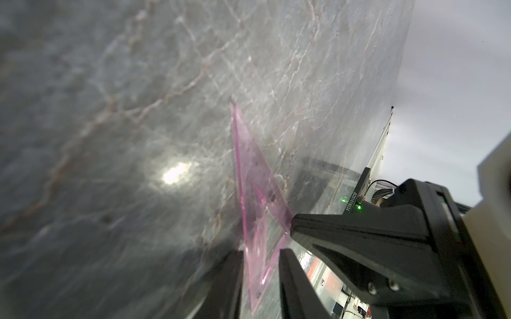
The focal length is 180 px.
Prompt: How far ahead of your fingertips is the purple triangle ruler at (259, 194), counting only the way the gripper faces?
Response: 1.7 centimetres

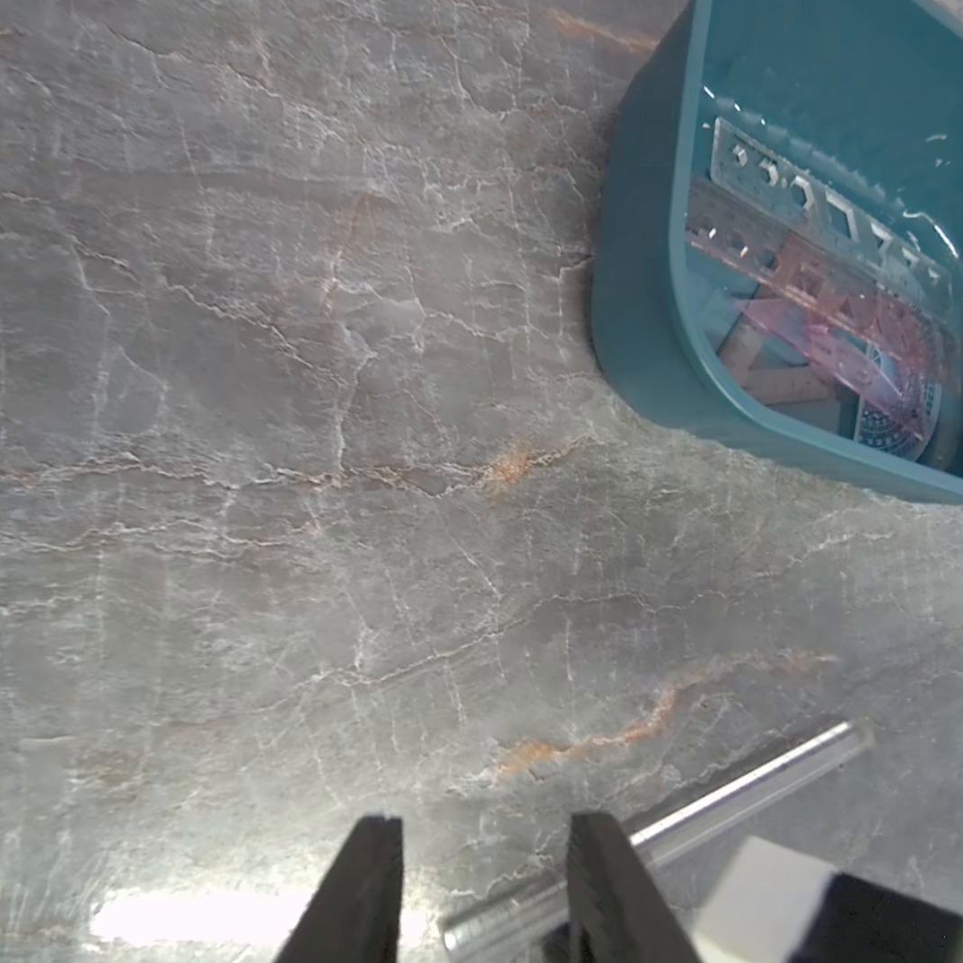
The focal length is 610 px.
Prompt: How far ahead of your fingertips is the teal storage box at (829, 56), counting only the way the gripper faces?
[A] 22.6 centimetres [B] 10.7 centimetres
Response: A

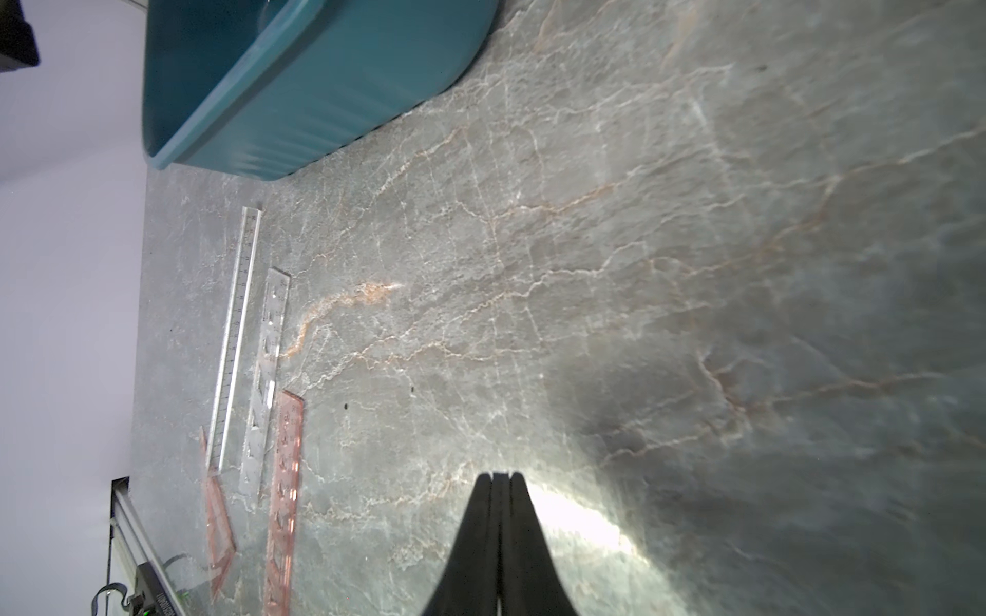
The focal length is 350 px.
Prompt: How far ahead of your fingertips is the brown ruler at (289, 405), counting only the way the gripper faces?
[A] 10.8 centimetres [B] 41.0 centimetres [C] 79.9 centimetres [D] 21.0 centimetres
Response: A

